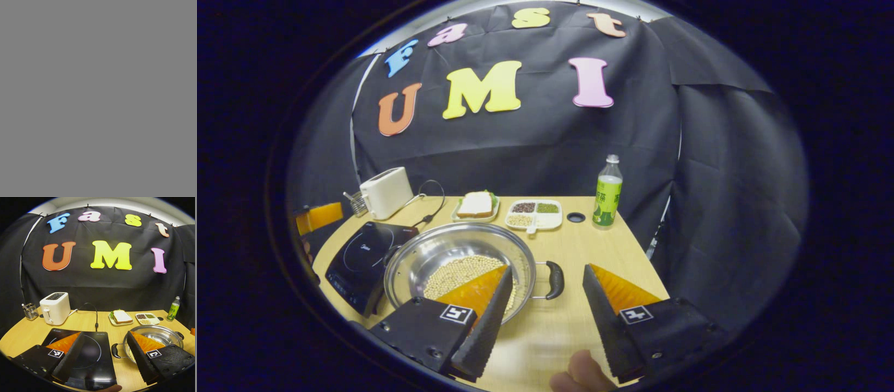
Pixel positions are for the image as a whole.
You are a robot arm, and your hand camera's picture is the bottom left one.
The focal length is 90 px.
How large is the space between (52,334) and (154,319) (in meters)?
0.638

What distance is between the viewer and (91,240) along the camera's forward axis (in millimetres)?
653

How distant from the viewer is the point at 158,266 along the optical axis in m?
0.692

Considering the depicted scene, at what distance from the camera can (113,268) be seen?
71.0 centimetres

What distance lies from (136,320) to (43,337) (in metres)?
0.589

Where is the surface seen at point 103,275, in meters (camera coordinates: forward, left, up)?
(0.723, -0.050, 0.188)

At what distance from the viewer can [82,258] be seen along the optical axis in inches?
27.20

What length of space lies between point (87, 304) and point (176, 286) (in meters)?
1.081

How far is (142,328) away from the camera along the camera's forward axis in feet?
1.180

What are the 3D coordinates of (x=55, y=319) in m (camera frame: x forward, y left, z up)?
(0.430, 0.240, -0.155)

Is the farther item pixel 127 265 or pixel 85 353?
pixel 127 265

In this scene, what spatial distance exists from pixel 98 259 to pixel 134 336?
2.374 ft

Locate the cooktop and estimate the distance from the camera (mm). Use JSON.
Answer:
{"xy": [90, 356], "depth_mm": 224}

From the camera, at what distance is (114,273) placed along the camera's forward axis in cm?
71.9

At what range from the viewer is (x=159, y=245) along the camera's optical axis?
637mm

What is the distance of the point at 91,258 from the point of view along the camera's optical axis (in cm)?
69.4

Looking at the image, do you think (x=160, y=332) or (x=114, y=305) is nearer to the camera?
(x=160, y=332)

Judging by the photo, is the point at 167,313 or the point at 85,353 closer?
the point at 85,353
